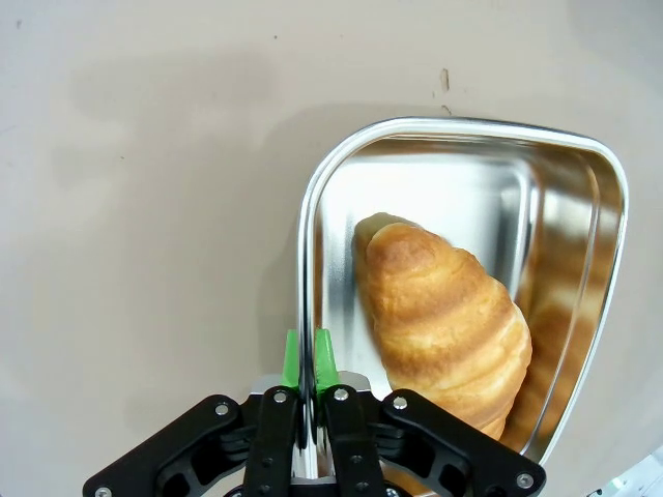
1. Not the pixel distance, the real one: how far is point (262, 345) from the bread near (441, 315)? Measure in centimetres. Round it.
8
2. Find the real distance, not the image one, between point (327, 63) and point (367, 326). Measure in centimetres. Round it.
12
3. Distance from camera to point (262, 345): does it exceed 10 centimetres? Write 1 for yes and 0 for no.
1
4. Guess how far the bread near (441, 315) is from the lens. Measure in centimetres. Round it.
13
